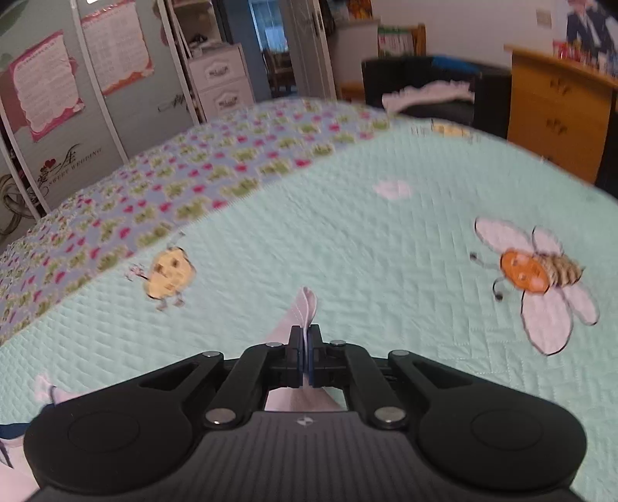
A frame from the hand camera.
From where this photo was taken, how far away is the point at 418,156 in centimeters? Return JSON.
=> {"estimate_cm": 45}
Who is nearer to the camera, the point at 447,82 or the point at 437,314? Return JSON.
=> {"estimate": "point at 437,314"}
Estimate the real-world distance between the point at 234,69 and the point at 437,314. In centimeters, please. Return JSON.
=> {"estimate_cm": 206}
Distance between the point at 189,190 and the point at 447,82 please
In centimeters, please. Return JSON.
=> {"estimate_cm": 139}
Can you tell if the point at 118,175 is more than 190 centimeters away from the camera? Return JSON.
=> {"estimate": false}
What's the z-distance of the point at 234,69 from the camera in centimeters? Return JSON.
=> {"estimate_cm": 164}
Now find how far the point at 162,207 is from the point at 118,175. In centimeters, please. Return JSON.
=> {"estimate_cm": 48}
